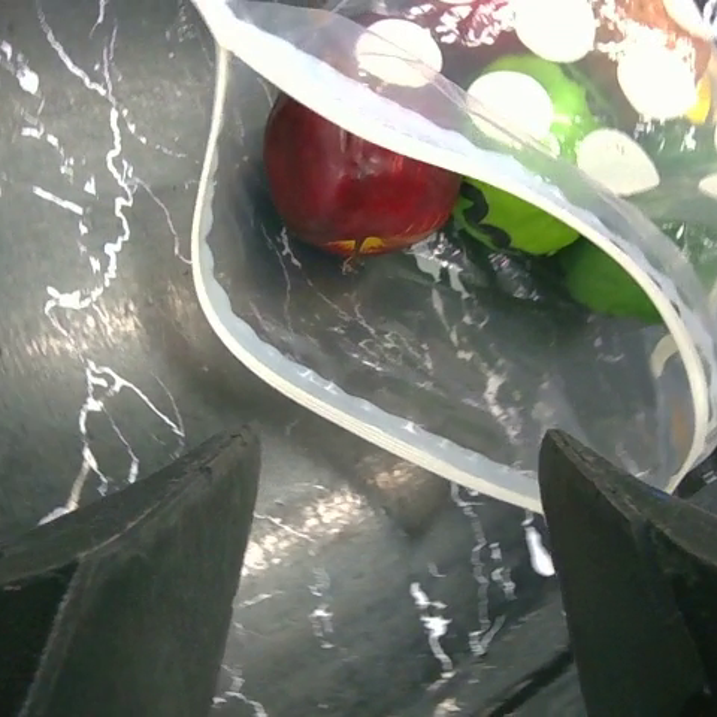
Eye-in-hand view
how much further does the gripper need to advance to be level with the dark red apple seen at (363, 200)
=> 100 millimeters
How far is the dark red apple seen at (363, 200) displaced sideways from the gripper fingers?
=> left by 12 millimeters
